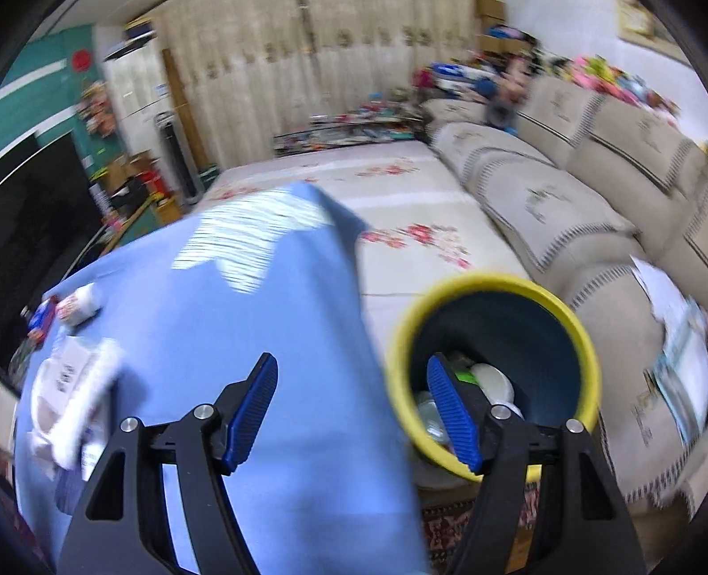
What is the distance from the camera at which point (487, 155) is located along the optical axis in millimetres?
1137

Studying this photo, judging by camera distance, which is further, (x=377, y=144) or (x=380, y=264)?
(x=377, y=144)

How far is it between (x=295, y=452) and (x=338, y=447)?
0.03 meters

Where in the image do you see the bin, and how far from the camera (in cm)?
[572,319], 24.2 cm

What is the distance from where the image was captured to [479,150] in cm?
119.7

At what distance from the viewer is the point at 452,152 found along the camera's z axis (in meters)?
1.43

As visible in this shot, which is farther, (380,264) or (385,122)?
(385,122)

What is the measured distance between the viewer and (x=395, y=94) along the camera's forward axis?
7.024 ft

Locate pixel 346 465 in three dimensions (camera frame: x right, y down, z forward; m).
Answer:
(-0.005, 0.117, 0.152)

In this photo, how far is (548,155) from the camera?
1209 millimetres

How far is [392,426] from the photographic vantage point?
7.73 inches

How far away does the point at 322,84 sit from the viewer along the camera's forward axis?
2104 mm

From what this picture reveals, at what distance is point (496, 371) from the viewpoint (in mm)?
377

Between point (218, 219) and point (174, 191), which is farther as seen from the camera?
point (174, 191)

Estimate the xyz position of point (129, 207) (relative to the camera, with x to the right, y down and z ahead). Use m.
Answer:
(-1.682, -0.609, 1.465)

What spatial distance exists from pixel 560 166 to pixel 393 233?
3.682ft

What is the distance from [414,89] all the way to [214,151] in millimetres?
2108

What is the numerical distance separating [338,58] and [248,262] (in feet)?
8.80
